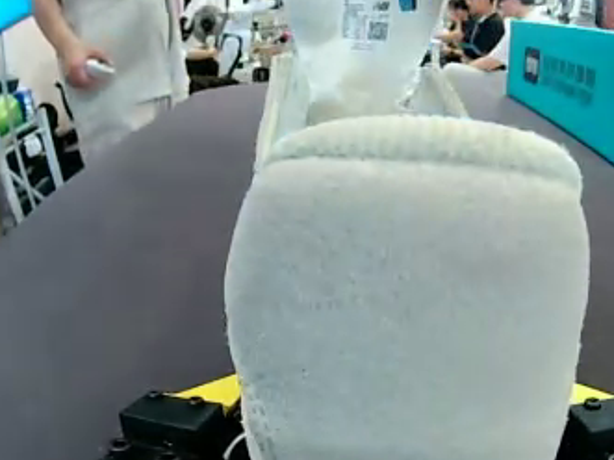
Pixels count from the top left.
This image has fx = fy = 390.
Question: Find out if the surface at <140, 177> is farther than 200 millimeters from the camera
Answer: yes

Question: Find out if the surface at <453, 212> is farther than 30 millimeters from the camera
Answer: yes

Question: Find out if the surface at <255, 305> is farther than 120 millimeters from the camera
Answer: no

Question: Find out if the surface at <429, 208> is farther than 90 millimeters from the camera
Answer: no

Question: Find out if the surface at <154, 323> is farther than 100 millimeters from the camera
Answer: yes

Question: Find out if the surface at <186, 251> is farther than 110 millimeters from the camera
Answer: yes

